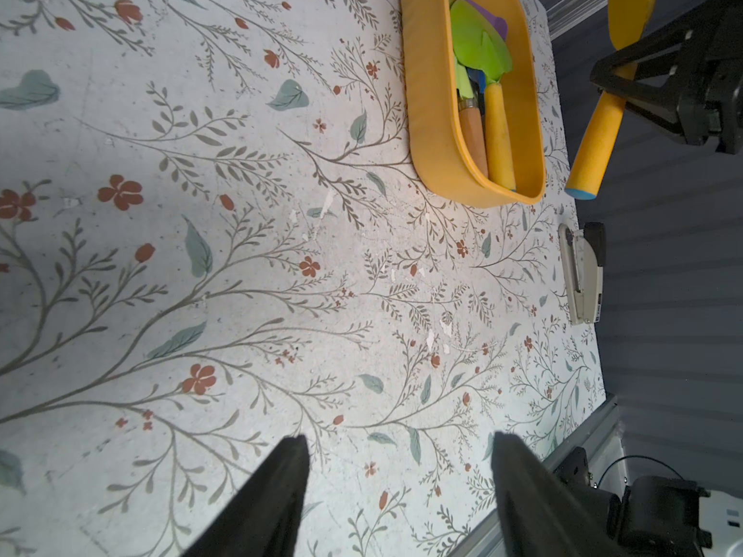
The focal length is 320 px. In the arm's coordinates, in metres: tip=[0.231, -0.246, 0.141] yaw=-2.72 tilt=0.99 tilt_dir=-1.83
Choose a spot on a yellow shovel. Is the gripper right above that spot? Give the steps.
Yellow shovel: at (600, 138)
Going straight down, the gripper lands at: (246, 404)
Gap right in the picture: about 0.226 m
Gap up in the picture: about 0.191 m
Picture right, in the arm's axes = (cos(yaw), sin(yaw)) = (cos(-2.72), sin(-2.72)) = (-0.912, -0.409)
Picture up, in the arm's axes = (-sin(yaw), cos(yaw)) = (0.409, -0.912)
Move = gap right * picture right + gap up * picture up = 0.226 * (-0.912, -0.409) + 0.191 * (0.409, -0.912) = (-0.128, -0.267) m
Target = tip + move = (0.231, -0.246) + (-0.128, -0.267) = (0.103, -0.513) m
Length of the move = sqrt((-0.128)^2 + (-0.267)^2) = 0.296 m
Lined up (within 0.02 m)? 0.296 >= 0.02, so no
